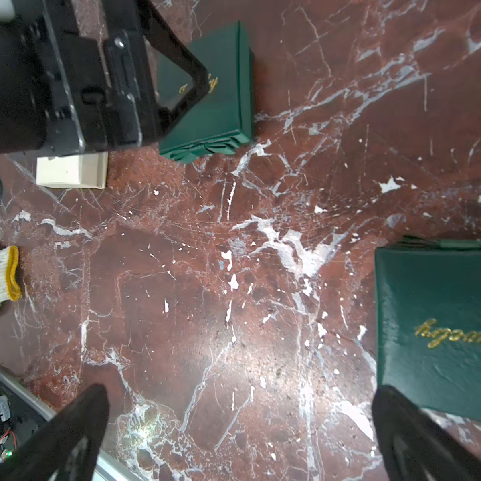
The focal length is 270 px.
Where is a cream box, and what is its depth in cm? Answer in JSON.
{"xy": [72, 170], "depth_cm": 30.1}
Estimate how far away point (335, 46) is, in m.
0.21
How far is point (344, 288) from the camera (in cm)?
20.5
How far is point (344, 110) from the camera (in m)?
0.21
